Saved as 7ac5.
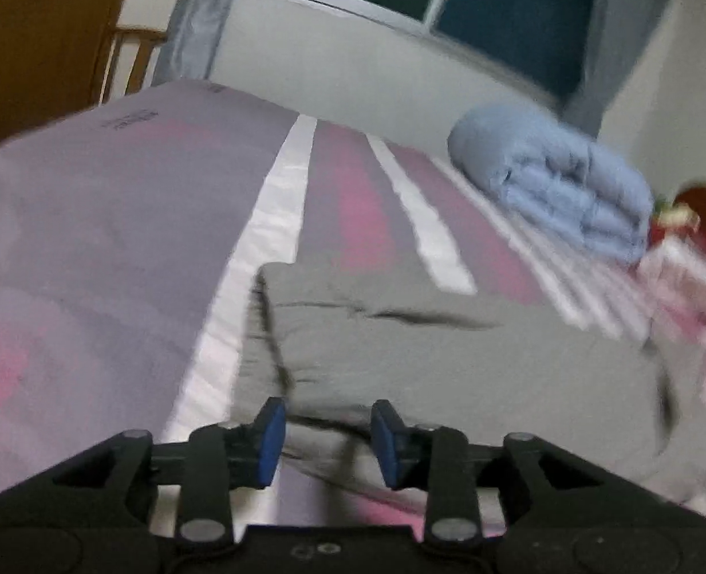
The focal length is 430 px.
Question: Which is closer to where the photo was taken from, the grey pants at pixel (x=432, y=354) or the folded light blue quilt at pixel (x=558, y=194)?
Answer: The grey pants

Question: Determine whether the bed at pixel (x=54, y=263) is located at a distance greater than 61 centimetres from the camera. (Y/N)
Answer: N

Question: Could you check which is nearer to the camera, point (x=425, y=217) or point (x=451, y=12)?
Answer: Point (x=425, y=217)

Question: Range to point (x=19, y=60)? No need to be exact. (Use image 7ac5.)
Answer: 121 centimetres

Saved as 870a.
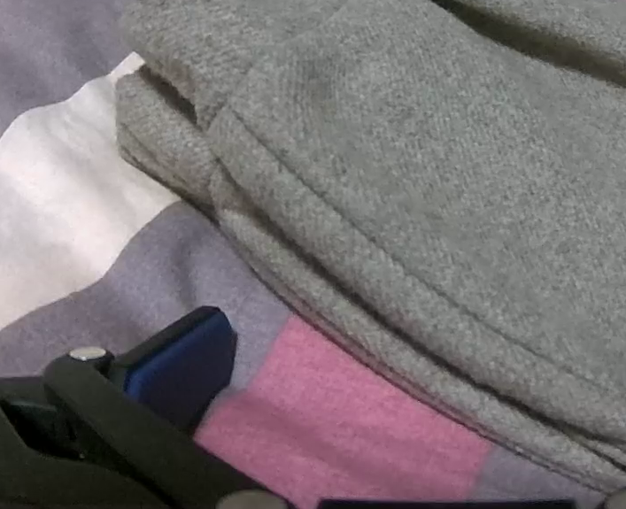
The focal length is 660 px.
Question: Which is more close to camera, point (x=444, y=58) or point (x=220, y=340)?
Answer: Point (x=220, y=340)

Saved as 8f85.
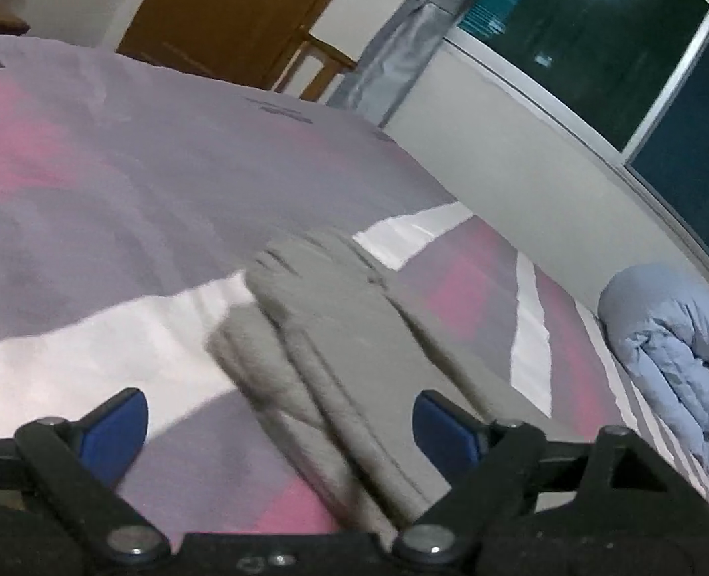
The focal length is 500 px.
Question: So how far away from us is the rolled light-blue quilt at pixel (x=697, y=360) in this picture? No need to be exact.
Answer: 83 centimetres

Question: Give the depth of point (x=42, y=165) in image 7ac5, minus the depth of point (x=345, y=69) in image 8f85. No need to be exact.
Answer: -133 centimetres

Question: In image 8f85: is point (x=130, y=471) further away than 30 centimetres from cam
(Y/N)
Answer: N

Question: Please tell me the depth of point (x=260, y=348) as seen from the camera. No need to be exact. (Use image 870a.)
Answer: 14 centimetres

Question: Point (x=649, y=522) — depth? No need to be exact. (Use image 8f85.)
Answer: 6 centimetres

